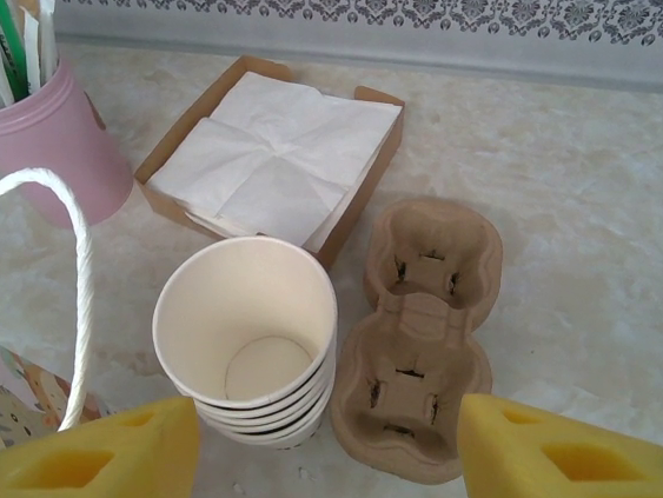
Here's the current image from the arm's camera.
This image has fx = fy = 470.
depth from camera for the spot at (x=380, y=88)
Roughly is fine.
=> 58 centimeters.
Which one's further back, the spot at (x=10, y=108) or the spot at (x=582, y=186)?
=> The spot at (x=582, y=186).
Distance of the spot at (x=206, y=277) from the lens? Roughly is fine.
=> 25 centimeters.
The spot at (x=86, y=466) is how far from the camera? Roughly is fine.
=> 7 centimeters.
